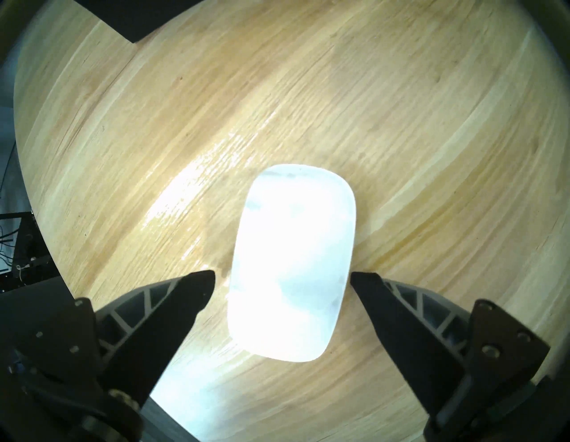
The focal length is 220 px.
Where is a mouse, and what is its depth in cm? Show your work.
Pixel: (293, 262)
Opposite edges: (233, 253), (349, 272)
Size in pixels = √((349 - 233)² + (272 - 253)²) = 118 px
Actual size ≈ 5.9 cm
Distance from the camera = focal length × actual size / size in pixels = 220 × 5.9 / 118 = 11.0 cm
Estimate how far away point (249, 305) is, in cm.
11.0
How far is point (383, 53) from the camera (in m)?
0.109
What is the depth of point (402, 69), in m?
0.108
